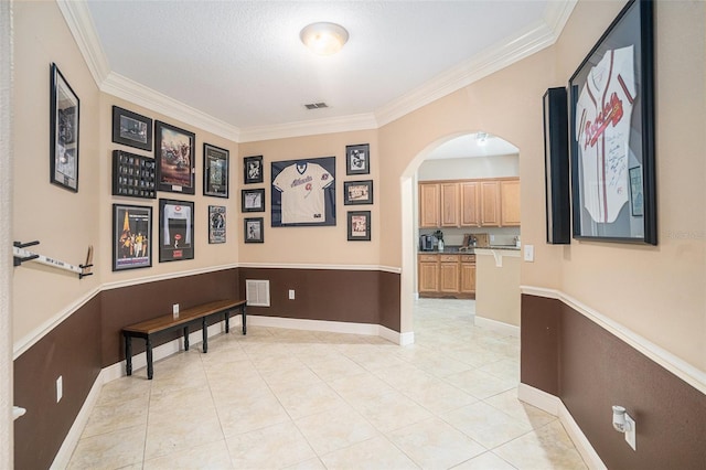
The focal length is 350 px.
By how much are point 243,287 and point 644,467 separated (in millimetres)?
4344

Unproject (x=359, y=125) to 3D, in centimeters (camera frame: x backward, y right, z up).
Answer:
(-425, 7, 134)

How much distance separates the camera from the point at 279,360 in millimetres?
3477

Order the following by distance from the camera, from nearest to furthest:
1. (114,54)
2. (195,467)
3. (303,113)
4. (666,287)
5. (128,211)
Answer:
1. (666,287)
2. (195,467)
3. (114,54)
4. (128,211)
5. (303,113)

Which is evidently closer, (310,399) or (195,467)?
(195,467)

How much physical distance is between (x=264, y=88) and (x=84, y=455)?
3.13 meters

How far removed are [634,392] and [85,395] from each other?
3204 millimetres

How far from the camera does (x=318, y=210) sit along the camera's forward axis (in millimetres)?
4477

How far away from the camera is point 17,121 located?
1.45m

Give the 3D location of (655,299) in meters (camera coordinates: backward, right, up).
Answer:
(-1.29, 1.12, -0.24)

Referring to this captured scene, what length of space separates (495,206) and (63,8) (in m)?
6.59

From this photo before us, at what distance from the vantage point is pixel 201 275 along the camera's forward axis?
13.5ft

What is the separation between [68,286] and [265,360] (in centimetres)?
185

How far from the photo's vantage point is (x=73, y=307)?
218 centimetres

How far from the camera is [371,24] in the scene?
2.38 meters

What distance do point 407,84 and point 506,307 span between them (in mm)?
2964

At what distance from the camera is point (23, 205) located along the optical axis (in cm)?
152

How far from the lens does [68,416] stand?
6.66 ft

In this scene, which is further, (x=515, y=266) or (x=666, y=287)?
(x=515, y=266)

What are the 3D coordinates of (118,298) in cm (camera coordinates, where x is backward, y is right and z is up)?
(-312, -211, -57)

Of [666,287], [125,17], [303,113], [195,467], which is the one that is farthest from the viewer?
[303,113]

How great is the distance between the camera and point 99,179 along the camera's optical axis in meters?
2.92
